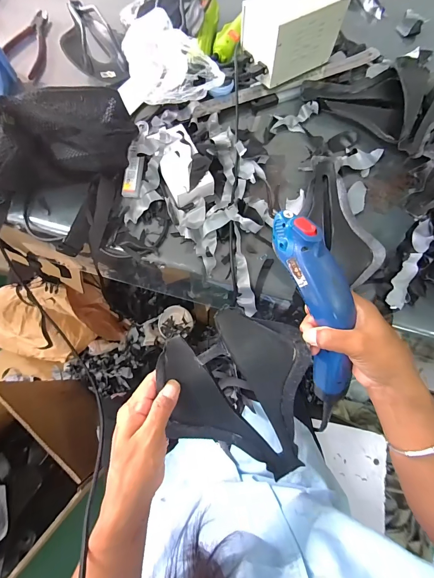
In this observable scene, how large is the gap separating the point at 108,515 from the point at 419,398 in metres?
0.300

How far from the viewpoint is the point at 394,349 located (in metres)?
0.274

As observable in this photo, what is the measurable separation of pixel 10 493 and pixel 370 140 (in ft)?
3.594

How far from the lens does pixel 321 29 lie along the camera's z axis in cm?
48.8

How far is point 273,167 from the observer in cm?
49.5

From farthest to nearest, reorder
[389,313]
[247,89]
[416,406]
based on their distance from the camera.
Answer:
1. [247,89]
2. [389,313]
3. [416,406]

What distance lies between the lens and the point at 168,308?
40.79 inches

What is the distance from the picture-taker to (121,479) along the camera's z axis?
0.854 feet

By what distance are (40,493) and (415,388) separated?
2.800ft

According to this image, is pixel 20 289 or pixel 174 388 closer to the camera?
pixel 174 388

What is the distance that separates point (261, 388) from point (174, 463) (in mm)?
309

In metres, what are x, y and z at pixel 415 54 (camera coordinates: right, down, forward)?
(0.377, -0.447, 0.564)

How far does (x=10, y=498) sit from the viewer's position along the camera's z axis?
0.706 meters

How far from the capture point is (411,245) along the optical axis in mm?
467

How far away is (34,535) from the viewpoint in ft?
2.135

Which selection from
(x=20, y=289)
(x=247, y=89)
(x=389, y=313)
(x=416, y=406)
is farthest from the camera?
(x=20, y=289)

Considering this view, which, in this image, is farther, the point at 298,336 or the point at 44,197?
the point at 44,197

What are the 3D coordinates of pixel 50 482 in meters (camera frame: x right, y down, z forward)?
(-0.422, 0.492, 0.752)

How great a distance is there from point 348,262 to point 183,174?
281mm

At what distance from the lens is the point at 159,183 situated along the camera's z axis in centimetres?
47.5

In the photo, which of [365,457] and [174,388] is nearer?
[174,388]

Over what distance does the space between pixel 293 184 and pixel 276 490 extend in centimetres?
45.5

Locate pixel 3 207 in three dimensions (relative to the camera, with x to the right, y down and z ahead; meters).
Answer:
(-0.331, -0.127, 0.460)
